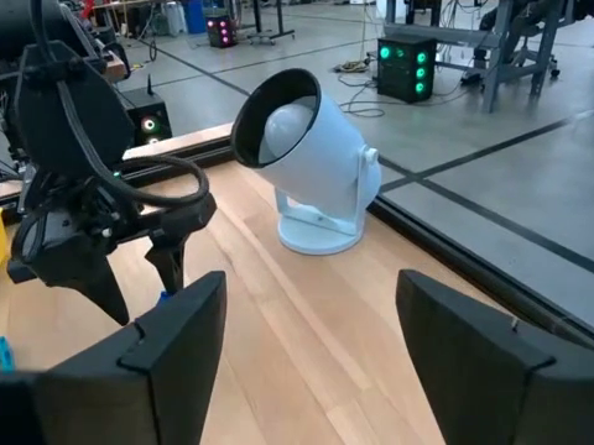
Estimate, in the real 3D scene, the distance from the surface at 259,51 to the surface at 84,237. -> 5.57m
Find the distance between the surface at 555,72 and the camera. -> 3.70m
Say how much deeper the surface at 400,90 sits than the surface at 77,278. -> 3.23m
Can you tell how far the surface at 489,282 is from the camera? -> 0.38m
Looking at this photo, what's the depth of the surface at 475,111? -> 3.17m
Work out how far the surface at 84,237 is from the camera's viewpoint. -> 0.28m
